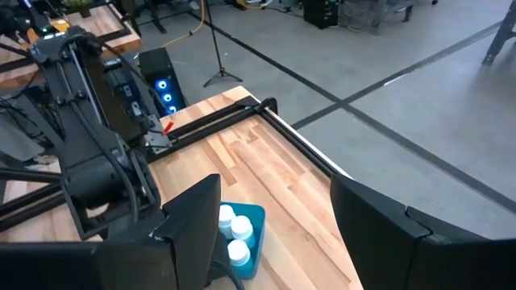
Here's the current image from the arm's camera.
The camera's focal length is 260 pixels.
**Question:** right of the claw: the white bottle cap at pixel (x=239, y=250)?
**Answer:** no

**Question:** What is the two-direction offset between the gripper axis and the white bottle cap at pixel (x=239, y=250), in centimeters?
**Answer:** left: 4 centimeters and down: 27 centimeters

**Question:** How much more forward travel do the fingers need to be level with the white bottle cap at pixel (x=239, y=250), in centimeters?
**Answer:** around 26 centimeters

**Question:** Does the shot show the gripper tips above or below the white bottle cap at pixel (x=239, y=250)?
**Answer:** above

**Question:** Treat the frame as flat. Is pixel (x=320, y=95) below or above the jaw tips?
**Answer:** above

